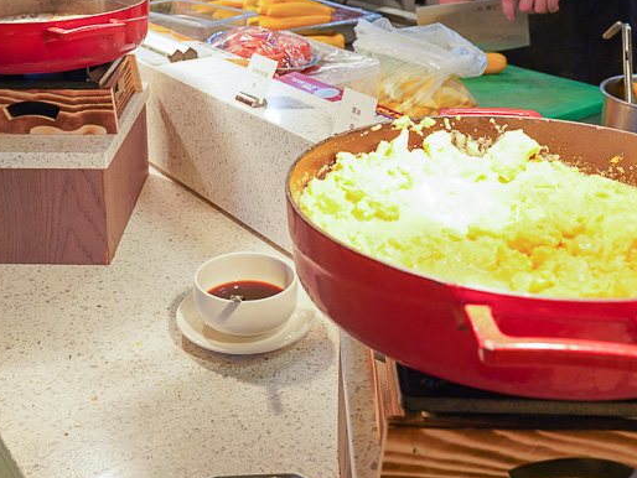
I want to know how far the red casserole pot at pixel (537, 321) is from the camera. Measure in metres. 0.657
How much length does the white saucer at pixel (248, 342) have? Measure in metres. 0.134
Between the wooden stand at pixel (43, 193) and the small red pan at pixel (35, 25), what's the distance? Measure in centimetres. 20.0
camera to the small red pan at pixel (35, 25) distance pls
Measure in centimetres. 124.7
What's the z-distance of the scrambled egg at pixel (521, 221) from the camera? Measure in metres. 0.807
